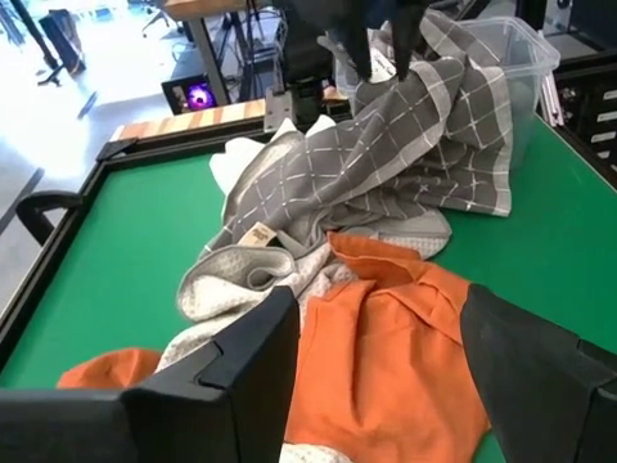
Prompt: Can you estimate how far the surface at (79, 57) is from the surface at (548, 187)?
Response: Approximately 174.6 inches

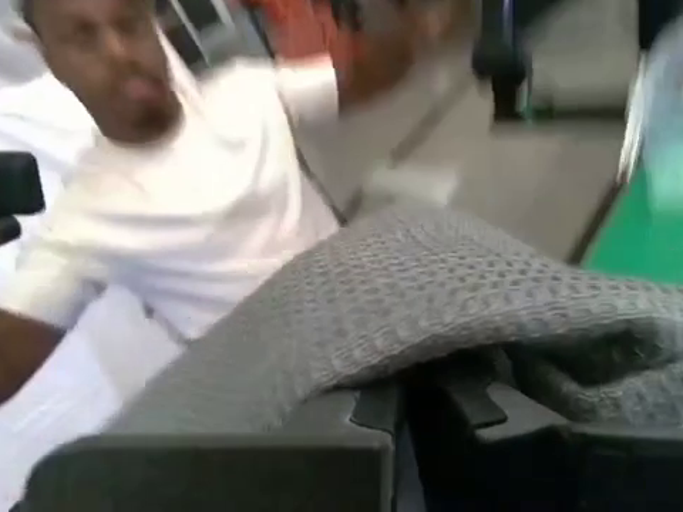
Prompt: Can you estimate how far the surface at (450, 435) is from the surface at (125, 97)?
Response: Approximately 21.8 inches

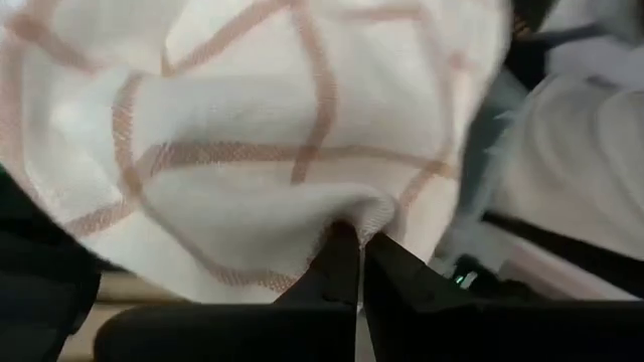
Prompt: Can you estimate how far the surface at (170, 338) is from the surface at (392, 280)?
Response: Approximately 1.7 inches

